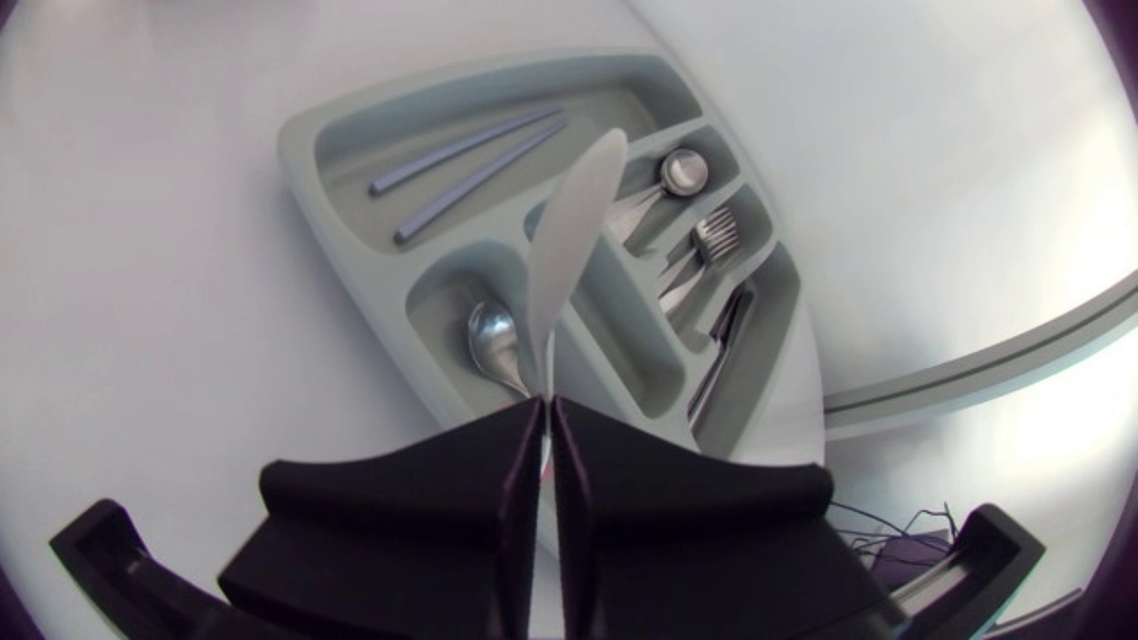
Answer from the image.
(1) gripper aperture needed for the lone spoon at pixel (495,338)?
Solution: 2.1 cm
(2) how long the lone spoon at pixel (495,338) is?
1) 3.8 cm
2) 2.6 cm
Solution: 1
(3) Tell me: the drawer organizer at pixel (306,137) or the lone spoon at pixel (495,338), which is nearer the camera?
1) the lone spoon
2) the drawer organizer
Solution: 2
